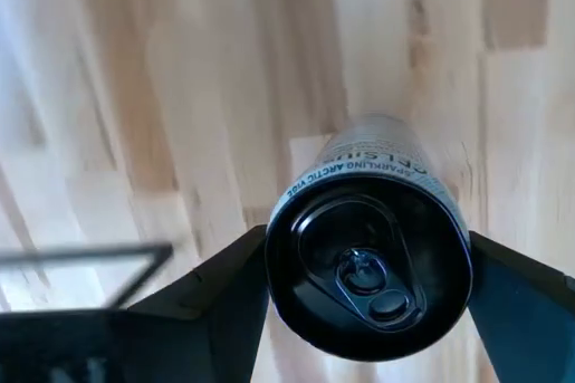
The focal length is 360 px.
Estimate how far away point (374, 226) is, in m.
0.09
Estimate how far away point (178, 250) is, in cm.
29.1
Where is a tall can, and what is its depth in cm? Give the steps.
Location: (369, 246)
Opposite edges: (308, 170), (427, 346)
Apparent size = √((427 − 308)² + (346 − 170)²) = 212 px
Actual size ≈ 5.7 cm
Distance from the camera = focal length × actual size / apparent size = 360 × 5.7 / 212 = 9.7 cm
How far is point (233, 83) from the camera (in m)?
0.25
